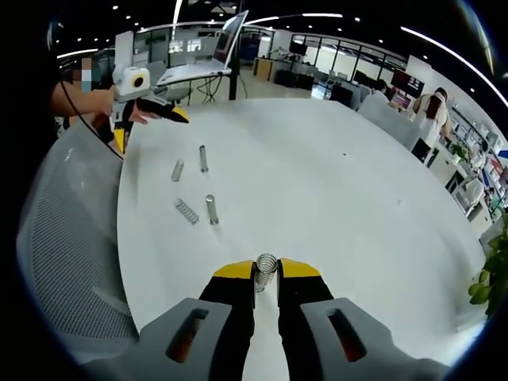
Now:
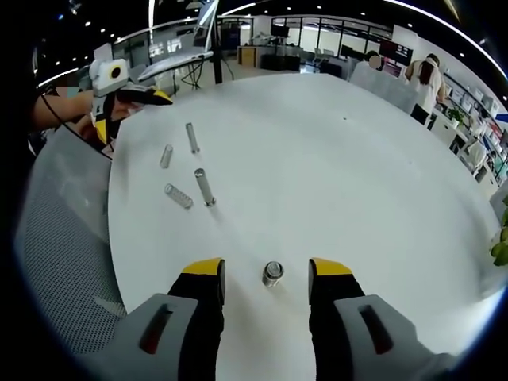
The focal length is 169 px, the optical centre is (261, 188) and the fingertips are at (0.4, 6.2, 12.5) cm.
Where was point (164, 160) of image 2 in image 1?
[175, 174]
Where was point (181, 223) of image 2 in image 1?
[187, 235]
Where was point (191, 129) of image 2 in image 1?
[204, 152]
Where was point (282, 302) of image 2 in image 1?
[267, 309]
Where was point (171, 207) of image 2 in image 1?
[178, 221]
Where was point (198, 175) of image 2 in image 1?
[209, 201]
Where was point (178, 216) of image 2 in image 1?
[184, 230]
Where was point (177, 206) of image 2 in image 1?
[184, 220]
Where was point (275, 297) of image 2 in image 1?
[263, 305]
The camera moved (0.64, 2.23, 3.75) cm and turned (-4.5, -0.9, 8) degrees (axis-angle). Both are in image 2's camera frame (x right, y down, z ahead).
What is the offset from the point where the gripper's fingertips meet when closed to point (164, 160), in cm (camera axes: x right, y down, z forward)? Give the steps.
Same point in image 1: (175, 174)
Lens distortion: too large to triangulate
Depth ≈ 26.5 cm
Right of the camera ≈ -17.3 cm
Down from the camera ≈ -5.0 cm
Offset = (right, down, depth) − fingertips = (-17.3, -5.0, 26.5) − (0.4, 6.2, 12.5) = (-17.7, -11.2, 14.0) cm
Between the fingers? no
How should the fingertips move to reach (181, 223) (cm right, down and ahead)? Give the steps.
Same point in image 1: (187, 235)
Lens distortion: small
Without the rotation = (187, 235) rotated by (4.5, 0.9, -8) degrees = (198, 230)
Disparity in x = 198 − 181 = 17 px
Pixels from centre = 198 − 261 = -63 px
Depth = (focal length × move right − pixels from centre × move ahead) / disparity = (169 × 0.64 − (-63) × 3.75) / 17 = (108.16 − (-236.25)) / 17 = 344.41 / 17 = 20.3 cm
Right of the camera ≈ -10.6 cm
Down from the camera ≈ 4.6 cm
Offset = (right, down, depth) − fingertips = (-10.6, 4.6, 20.3) − (0.4, 6.2, 12.5) = (-11.0, -1.6, 7.8) cm
Between the fingers? no
